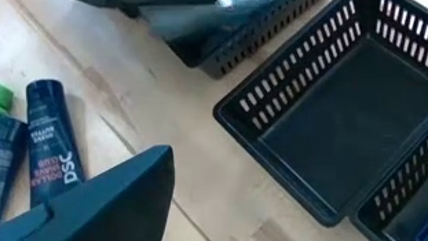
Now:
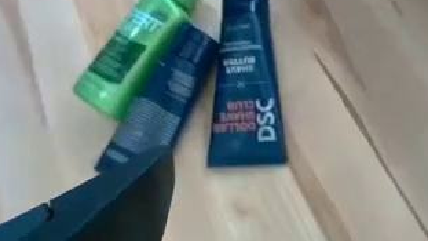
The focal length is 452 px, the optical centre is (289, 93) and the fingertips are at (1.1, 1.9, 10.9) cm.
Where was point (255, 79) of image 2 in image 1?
[56, 141]
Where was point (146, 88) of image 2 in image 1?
out of view
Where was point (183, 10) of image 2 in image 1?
[0, 107]
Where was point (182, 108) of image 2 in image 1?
[5, 175]
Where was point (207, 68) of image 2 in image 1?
[21, 142]
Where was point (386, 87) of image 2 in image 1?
[148, 124]
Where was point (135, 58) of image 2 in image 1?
out of view
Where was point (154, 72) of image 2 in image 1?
out of view
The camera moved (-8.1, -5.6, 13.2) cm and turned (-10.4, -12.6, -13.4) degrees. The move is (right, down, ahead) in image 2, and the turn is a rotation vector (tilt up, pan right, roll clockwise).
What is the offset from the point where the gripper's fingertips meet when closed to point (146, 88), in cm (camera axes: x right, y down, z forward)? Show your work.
In image 1: out of view, so can't triangulate
Depth ≈ 26.4 cm
Right of the camera = (x - centre x) * depth / focal length = (146 - 289) * 26.4 / 452 = -8.4 cm
Down from the camera = (y - centre y) * depth / focal length = (88 - 93) * 26.4 / 452 = -0.3 cm
Offset = (right, down, depth) - fingertips = (-8.4, -0.3, 26.4) - (1.1, 1.9, 10.9) = (-9.5, -2.2, 15.5) cm
Would the fingertips close on that exact spot? no
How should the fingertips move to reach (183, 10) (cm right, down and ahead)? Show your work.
In image 1: (0, 107)
Lens distortion: too large to triangulate
Depth ≈ 28.1 cm
Right of the camera = (x - centre x) * depth / focal length = (183 - 289) * 28.1 / 452 = -6.6 cm
Down from the camera = (y - centre y) * depth / focal length = (10 - 93) * 28.1 / 452 = -5.2 cm
Offset = (right, down, depth) - fingertips = (-6.6, -5.2, 28.1) - (1.1, 1.9, 10.9) = (-7.7, -7.1, 17.2) cm
Would the fingertips close on that exact spot? no
